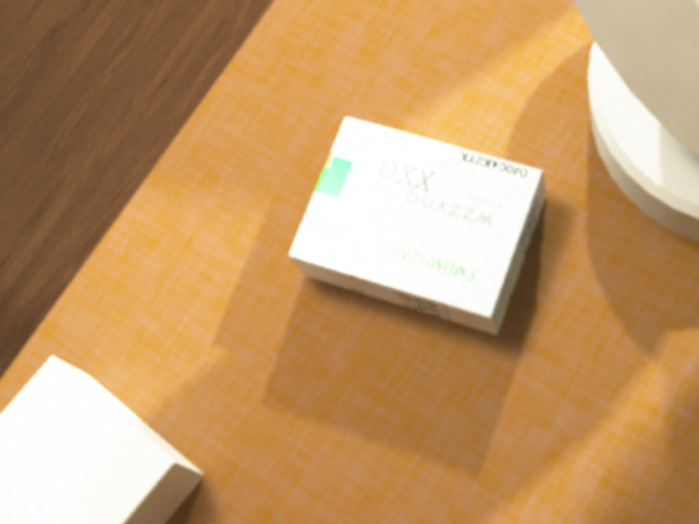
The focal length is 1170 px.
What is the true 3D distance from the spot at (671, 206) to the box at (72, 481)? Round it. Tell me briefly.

approx 27 centimeters

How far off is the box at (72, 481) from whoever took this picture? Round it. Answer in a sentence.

It's roughly 50 centimeters from the lens.

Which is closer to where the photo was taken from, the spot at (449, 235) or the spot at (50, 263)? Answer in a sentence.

It looks like the spot at (449, 235) is nearer.

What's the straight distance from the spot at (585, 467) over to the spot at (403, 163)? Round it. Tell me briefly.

approx 15 centimeters

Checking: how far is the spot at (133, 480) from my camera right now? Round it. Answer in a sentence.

It's roughly 49 centimeters from the lens.

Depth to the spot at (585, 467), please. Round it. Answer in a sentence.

It's 49 centimeters away.

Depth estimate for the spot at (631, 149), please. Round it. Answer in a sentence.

Its depth is about 49 centimeters.

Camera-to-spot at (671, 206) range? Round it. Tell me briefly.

48 centimeters, roughly.

